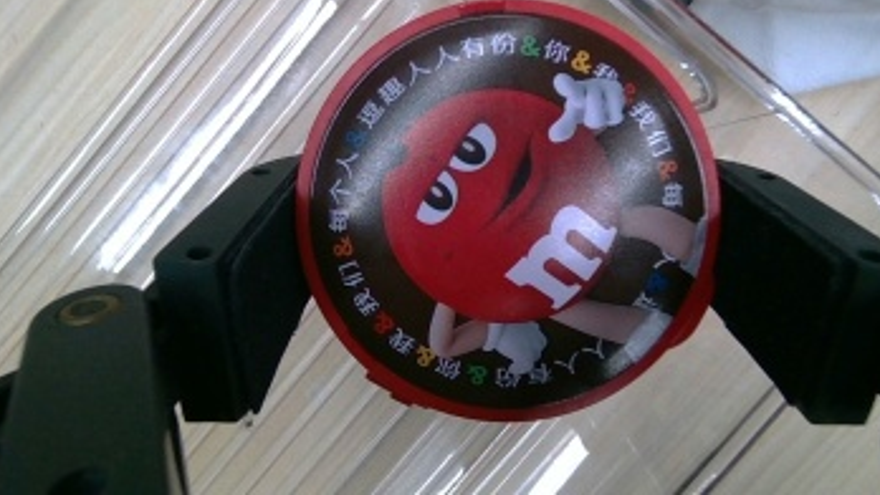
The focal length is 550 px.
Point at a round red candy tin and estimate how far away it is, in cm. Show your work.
Pixel: (507, 185)
Edges: (299, 209), (716, 209)
Size in pixels = 716 - 299 = 417 px
Real size: about 5.6 cm
Distance = focal length * real size / size in pixels = 550 * 5.6 / 417 = 7.4 cm
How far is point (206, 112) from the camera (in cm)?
16.4
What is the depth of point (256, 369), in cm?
7.0
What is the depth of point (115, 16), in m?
0.16
